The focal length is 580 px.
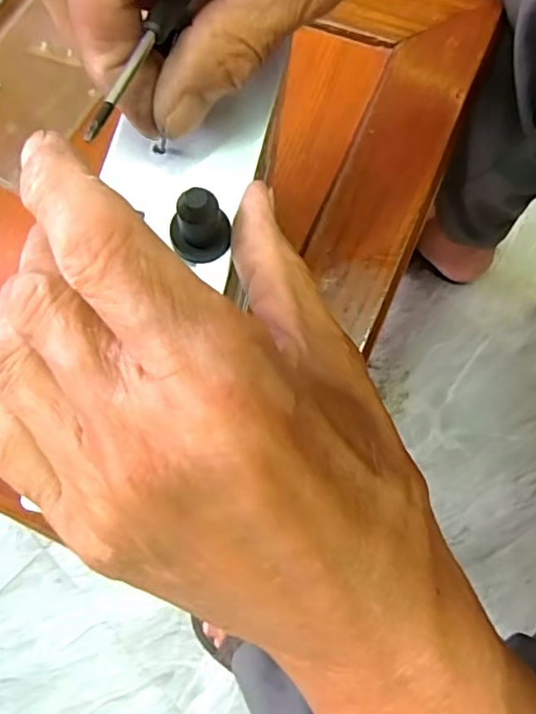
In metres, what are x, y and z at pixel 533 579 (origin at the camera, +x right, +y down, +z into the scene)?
(0.324, 0.265, 0.698)

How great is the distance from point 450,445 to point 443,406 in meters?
0.05

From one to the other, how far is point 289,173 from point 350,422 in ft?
0.85

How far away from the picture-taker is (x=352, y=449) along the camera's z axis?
0.14 m

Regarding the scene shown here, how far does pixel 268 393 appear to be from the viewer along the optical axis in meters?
0.12

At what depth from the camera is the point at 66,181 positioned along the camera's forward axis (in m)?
0.13

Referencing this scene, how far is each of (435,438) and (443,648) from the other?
2.019 feet

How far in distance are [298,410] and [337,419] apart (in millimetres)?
17

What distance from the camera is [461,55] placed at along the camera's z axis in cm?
37.2

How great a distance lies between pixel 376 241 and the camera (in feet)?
1.15

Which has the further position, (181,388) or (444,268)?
(444,268)

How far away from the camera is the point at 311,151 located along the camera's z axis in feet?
1.22

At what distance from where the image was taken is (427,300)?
0.78 m

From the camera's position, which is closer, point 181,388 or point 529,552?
point 181,388

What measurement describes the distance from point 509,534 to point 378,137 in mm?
546

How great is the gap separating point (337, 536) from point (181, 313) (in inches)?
2.50

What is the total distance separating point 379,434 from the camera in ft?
0.51

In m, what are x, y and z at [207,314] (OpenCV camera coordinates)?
(-0.012, -0.010, 0.125)

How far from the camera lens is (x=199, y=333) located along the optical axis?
123 millimetres

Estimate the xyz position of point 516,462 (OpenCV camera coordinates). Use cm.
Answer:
(31.8, 13.0, 72.6)
